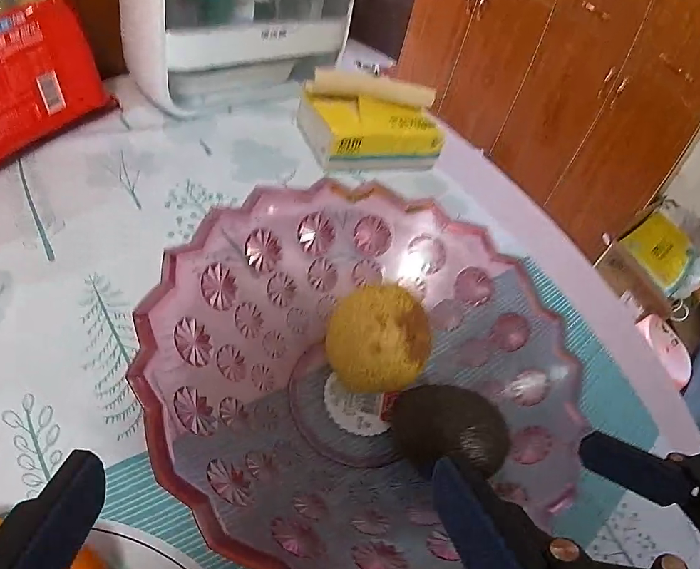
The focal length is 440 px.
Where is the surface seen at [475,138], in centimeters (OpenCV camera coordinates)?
(61.1, -68.7, 193.9)

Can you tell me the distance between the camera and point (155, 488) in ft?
0.70

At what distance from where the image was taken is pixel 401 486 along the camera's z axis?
0.24 m

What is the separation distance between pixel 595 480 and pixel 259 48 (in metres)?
0.51

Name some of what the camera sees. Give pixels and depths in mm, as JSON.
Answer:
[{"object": "pink scalloped plastic dish", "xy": [194, 396], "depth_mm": 212}, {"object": "dark avocado", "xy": [450, 426], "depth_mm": 224}, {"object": "yellow pear", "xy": [378, 338], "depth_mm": 247}, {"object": "yellow tissue pack", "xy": [369, 130], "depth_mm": 415}]

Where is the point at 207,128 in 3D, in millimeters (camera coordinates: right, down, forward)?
(-148, -175, 443)

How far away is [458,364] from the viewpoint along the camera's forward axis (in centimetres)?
30.4

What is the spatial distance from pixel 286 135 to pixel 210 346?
299mm

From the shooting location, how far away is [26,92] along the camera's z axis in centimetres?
32.3

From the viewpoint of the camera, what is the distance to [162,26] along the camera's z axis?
1.128 ft

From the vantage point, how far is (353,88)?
41.3 centimetres

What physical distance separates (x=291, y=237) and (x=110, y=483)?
0.20 metres

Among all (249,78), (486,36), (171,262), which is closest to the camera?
(171,262)

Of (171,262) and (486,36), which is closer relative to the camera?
(171,262)

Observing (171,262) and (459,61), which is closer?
(171,262)

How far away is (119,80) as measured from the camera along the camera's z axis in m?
0.49

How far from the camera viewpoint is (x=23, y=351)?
9.38 inches

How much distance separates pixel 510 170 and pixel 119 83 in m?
1.73
